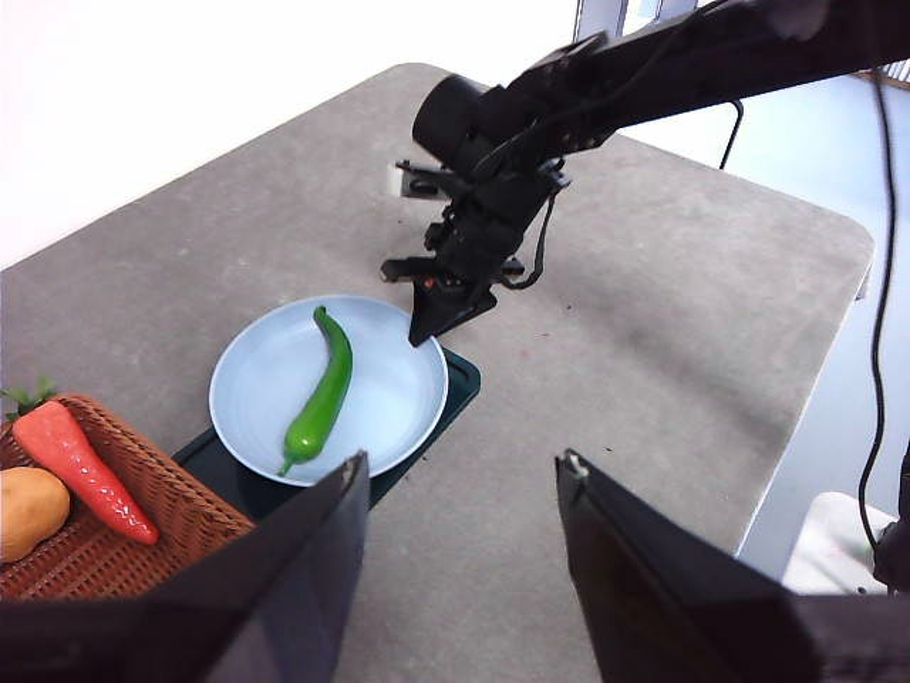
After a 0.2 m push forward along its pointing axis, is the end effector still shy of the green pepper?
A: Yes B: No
A
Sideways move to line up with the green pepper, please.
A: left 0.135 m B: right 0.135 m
A
